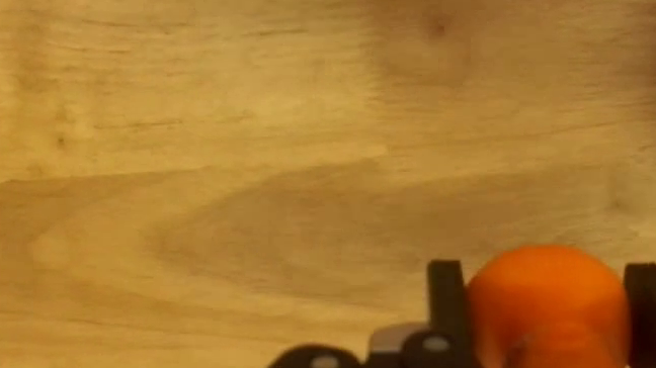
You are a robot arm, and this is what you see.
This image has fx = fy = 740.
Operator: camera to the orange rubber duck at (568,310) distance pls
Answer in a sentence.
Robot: In this image, the depth of the orange rubber duck at (568,310) is roughly 146 millimetres.
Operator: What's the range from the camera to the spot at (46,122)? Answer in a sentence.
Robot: The spot at (46,122) lies at roughly 280 millimetres from the camera.
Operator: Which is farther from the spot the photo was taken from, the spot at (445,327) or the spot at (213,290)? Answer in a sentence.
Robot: Given the spot at (445,327) and the spot at (213,290), the farther one from the lens is the spot at (213,290).
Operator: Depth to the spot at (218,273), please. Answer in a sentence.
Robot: In this image, the depth of the spot at (218,273) is roughly 294 millimetres.
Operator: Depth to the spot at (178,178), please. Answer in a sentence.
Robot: Along the camera's viewing axis, the spot at (178,178) is 282 millimetres out.
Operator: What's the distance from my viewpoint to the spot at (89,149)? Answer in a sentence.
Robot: The spot at (89,149) lies at roughly 282 millimetres from the camera.
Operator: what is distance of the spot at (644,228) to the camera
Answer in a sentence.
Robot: The spot at (644,228) has a depth from the camera of 269 millimetres.
